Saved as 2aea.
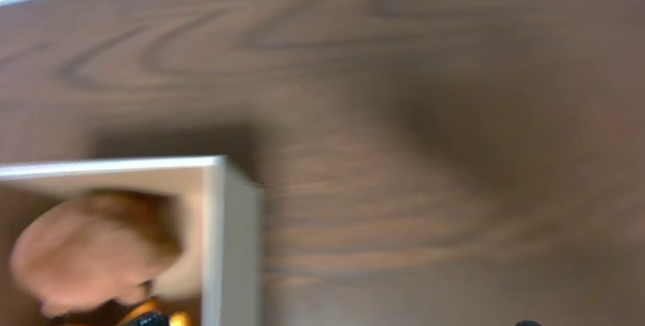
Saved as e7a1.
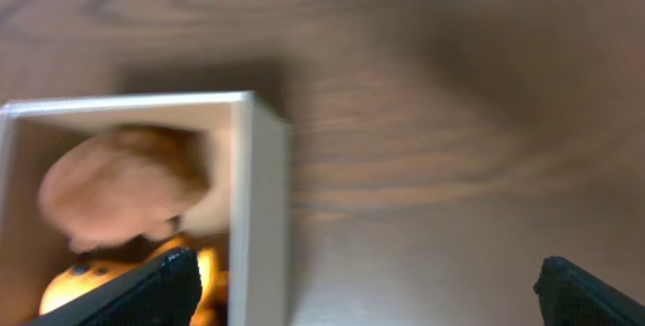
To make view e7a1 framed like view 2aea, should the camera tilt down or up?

up

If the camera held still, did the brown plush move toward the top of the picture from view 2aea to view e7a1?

yes

